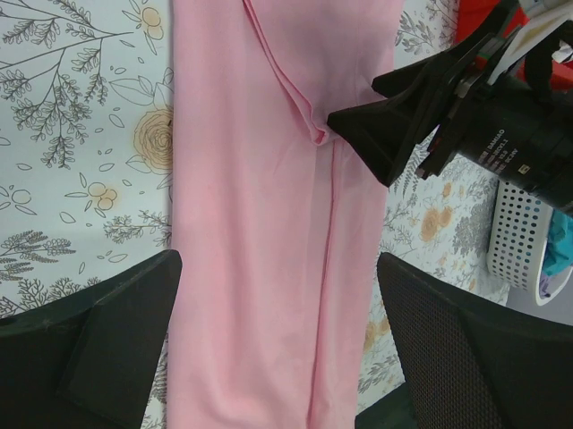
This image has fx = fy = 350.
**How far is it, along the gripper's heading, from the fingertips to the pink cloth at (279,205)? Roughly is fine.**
around 11 centimetres

